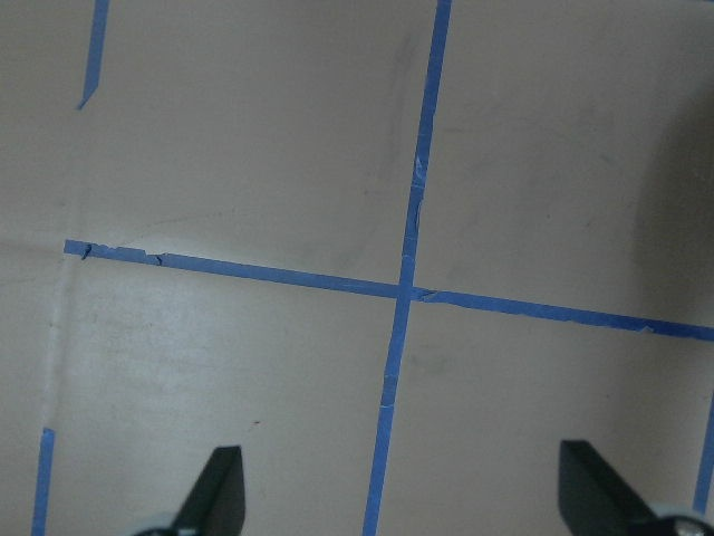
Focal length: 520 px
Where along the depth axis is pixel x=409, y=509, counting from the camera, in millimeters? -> 381 millimeters
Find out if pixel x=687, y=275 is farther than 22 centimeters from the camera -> yes
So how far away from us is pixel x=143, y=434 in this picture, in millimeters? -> 382 millimeters
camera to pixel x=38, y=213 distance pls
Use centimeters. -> 37.5 centimeters
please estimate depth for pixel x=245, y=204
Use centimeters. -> 37.2 centimeters
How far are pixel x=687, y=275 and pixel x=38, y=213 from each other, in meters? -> 0.469 meters
